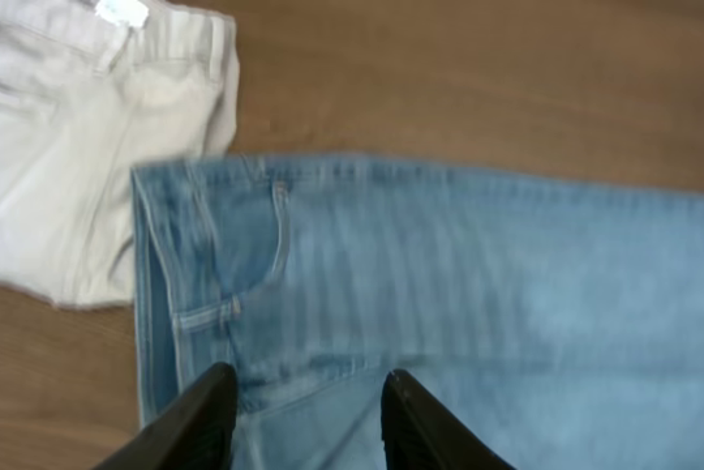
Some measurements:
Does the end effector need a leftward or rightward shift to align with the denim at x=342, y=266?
Right
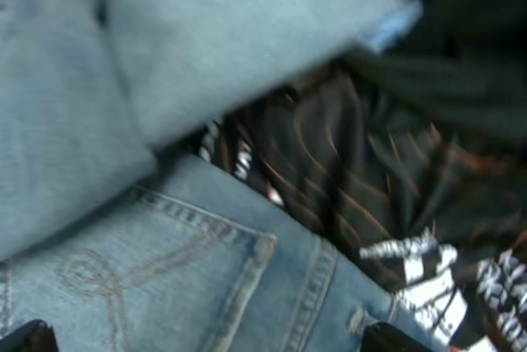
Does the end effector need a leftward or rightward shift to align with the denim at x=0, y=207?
Left
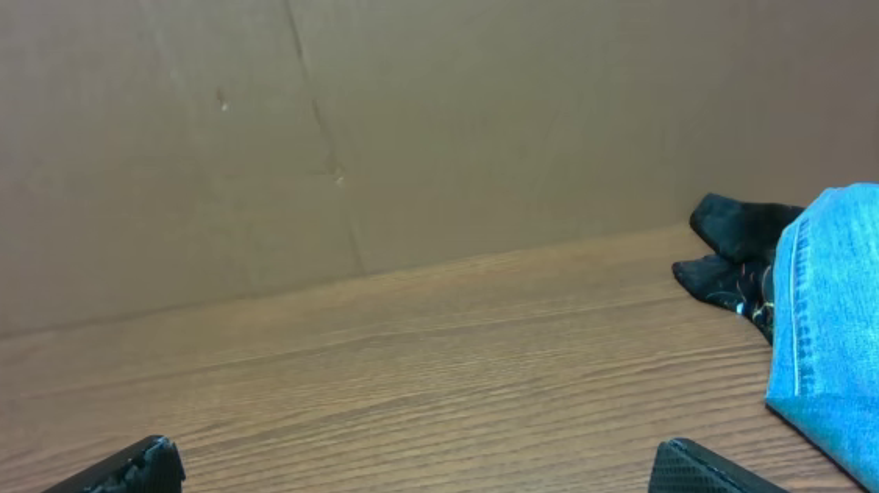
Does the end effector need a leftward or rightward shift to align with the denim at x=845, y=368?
Right
